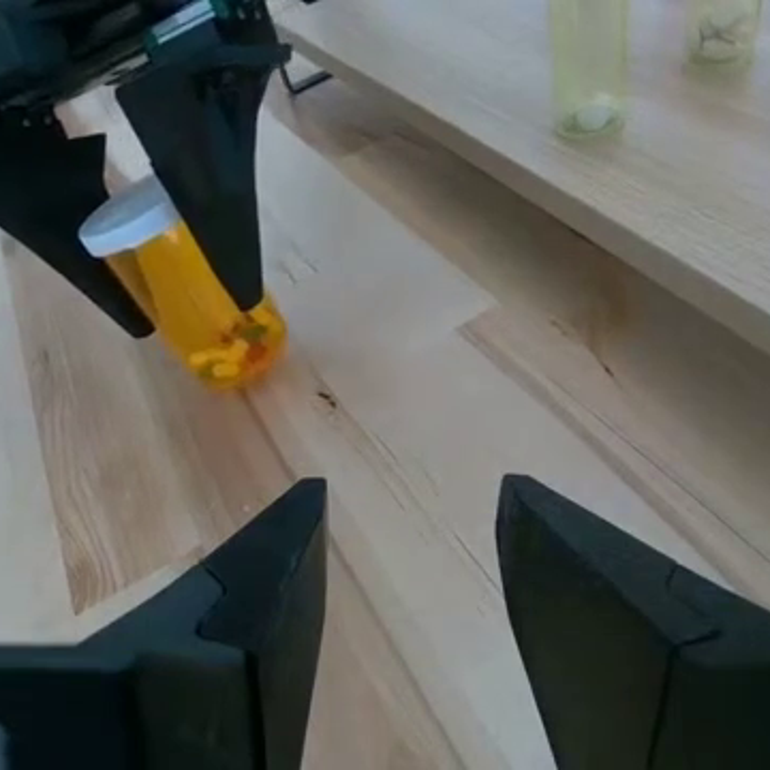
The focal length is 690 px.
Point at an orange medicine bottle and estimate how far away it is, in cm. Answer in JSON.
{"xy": [204, 300], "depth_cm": 22.7}
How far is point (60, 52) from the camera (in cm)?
19.7
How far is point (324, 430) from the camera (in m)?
0.235
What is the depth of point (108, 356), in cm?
29.8
